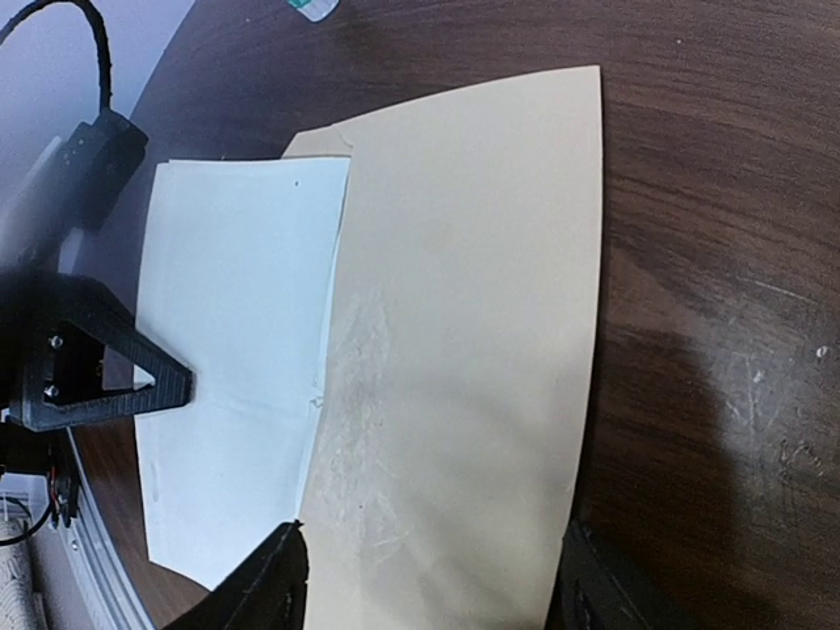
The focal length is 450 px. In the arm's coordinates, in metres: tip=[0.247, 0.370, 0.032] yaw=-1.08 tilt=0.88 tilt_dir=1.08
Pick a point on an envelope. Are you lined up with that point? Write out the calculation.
Envelope: pixel (439, 492)
Where the gripper would land, going straight down: (475, 534)
Offset right in the picture ≈ -0.011 m
Offset up in the picture ≈ 0.011 m
Picture right, in the arm's axes = (cos(yaw), sin(yaw)) = (cos(-1.08), sin(-1.08)) = (0.471, -0.882)
Picture up, in the arm's axes = (-sin(yaw), cos(yaw)) = (0.882, 0.471)
Move = offset right * picture right + offset up * picture up = -0.011 * (0.471, -0.882) + 0.011 * (0.882, 0.471) = (0.005, 0.015) m
New position = tip + move = (0.247, 0.370) + (0.005, 0.015) = (0.252, 0.385) m
Length of the move = sqrt(0.005^2 + 0.015^2) = 0.016 m
Lined up (within 0.02 m)? 0.016 < 0.02, so yes
